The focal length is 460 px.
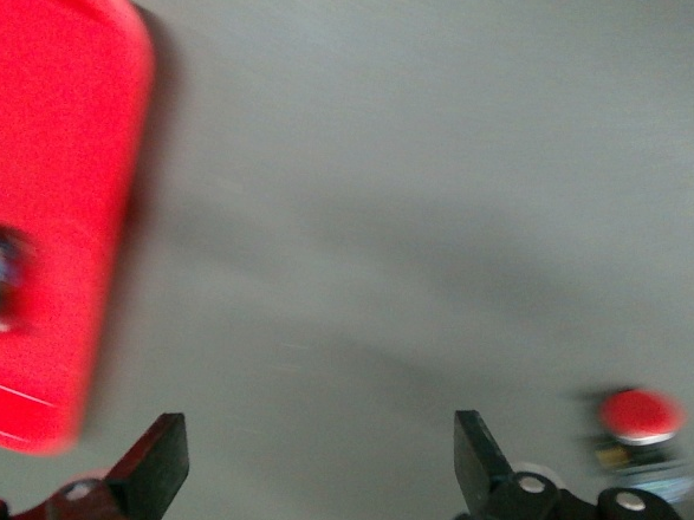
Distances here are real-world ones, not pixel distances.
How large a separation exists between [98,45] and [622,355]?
0.378m

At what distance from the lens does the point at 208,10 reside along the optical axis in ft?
0.830

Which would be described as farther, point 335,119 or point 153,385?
point 153,385

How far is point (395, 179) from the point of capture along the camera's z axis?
276mm

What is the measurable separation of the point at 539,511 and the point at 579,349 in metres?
0.240

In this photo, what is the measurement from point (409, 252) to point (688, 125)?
0.169 metres

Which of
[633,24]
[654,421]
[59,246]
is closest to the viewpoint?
[633,24]

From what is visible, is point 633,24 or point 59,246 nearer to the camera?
point 633,24

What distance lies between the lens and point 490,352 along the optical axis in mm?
310

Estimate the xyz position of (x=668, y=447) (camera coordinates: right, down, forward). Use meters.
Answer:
(0.210, 0.123, 0.293)

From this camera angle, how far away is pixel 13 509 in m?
0.408

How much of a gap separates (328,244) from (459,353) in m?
0.118

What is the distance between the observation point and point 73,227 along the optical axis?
30.6 cm

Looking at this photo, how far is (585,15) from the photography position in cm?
23.8

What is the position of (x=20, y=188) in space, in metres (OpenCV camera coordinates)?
(-0.213, -0.047, 0.300)

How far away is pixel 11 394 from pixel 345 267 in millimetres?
289

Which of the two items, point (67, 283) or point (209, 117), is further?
point (67, 283)

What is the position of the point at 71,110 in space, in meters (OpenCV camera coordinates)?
(-0.167, -0.091, 0.279)

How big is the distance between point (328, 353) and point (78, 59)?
239mm

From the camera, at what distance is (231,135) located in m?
0.276

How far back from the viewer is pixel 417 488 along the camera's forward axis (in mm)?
357

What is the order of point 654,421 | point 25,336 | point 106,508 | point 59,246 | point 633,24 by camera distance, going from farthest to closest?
point 25,336, point 59,246, point 654,421, point 633,24, point 106,508

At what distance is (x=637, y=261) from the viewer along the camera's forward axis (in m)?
0.279
